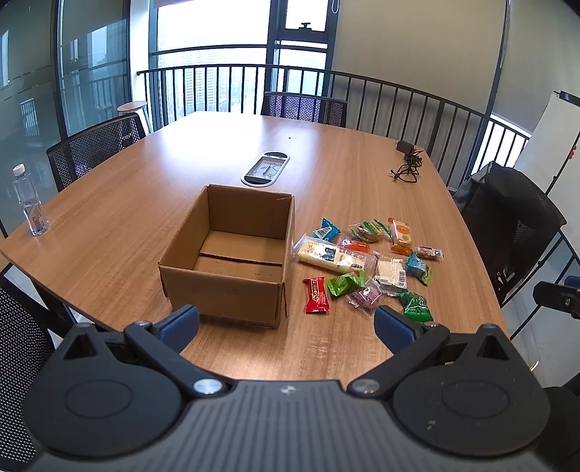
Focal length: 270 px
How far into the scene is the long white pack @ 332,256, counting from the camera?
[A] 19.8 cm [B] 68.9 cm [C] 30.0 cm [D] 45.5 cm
D
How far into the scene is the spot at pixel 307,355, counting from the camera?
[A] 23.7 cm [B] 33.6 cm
B
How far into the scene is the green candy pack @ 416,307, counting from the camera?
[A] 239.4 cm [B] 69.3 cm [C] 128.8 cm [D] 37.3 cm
D
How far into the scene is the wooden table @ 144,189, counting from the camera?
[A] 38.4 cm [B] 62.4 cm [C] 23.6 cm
B
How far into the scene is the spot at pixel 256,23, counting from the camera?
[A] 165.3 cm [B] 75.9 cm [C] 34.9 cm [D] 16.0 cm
A
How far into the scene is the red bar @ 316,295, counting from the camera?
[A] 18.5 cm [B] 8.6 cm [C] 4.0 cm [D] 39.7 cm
D
